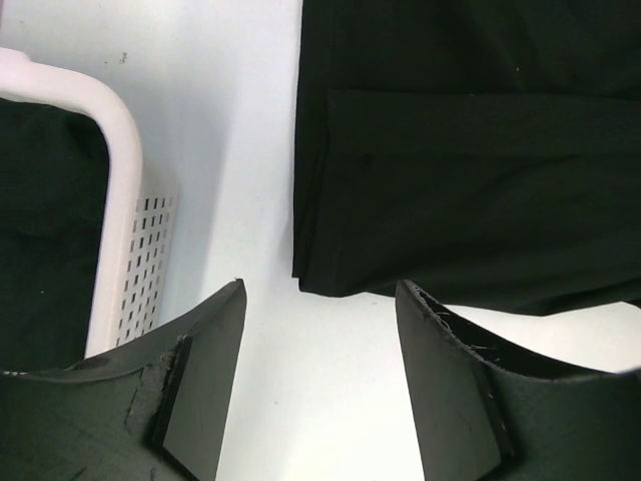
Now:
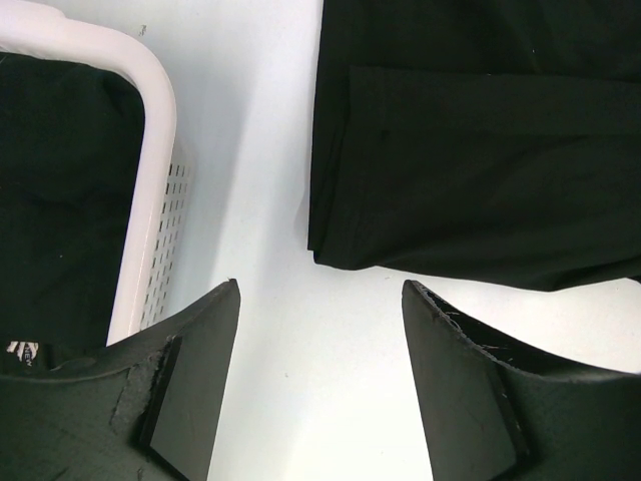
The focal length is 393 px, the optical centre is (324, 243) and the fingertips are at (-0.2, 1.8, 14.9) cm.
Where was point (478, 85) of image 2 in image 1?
[461, 106]
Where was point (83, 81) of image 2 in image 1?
[50, 123]
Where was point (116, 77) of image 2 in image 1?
[81, 118]
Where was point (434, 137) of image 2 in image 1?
[417, 160]
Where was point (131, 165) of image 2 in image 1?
[104, 202]
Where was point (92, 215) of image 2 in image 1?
[73, 250]
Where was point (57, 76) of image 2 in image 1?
[26, 118]
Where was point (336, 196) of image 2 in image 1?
[319, 223]
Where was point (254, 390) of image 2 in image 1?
[244, 417]
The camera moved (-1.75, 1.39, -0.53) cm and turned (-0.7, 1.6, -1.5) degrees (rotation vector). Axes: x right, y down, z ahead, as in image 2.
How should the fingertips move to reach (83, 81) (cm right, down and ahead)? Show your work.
In image 1: (50, 123)
Lens distortion: small
With the camera's turn undone = (50, 123) rotated by (0.7, -1.6, 1.5) degrees = (36, 108)
Parallax in x = 36 - 83 = -47 px
Pixels from centre = 36 - 324 = -288 px
Depth = (focal length * move right - pixels from centre * move ahead) / parallax = (393 * (-1.75) - (-288) * (-0.53)) / (-47) = (-687.75 - 152.64) / (-47) = -840.39 / (-47) = 17.9 cm
Right of the camera ≈ -11.1 cm
Down from the camera ≈ -7.5 cm
Offset = (right, down, depth) - fingertips = (-11.1, -7.5, 17.9) - (-0.2, 1.8, 14.9) = (-10.9, -9.3, 3.0) cm
Between the fingers? no
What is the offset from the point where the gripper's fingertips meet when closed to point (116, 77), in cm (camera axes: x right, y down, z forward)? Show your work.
In image 1: (81, 118)
Lens distortion: small
With the camera's turn undone = (81, 118) rotated by (0.7, -1.6, 1.5) degrees = (68, 104)
Parallax in x = 68 - 116 = -48 px
Pixels from centre = 68 - 324 = -256 px
Depth = (focal length * move right - pixels from centre * move ahead) / parallax = (393 * (-1.75) - (-256) * (-0.53)) / (-48) = (-687.75 - 135.68) / (-48) = -823.43 / (-48) = 17.2 cm
Right of the camera ≈ -9.2 cm
Down from the camera ≈ -7.4 cm
Offset = (right, down, depth) - fingertips = (-9.2, -7.4, 17.2) - (-0.2, 1.8, 14.9) = (-9.0, -9.2, 2.3) cm
Between the fingers? no
